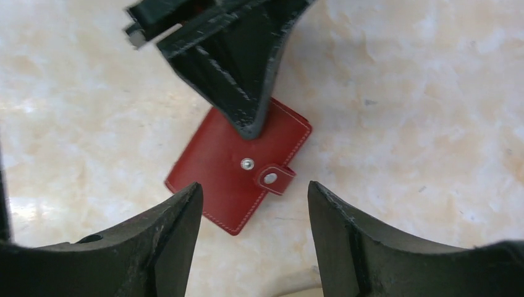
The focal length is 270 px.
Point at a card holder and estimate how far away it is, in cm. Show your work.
Location: (217, 167)
Endpoints: (204, 215), (279, 102)
Size in the image = √((279 - 204)² + (215 - 102)²) = 136 px
Real size ≈ 10.4 cm
Depth = focal length · real size / size in the image = 270 · 10.4 / 136 = 20.6 cm
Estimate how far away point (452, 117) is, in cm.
22.8
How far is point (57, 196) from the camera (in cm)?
22.7
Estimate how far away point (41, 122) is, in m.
0.219
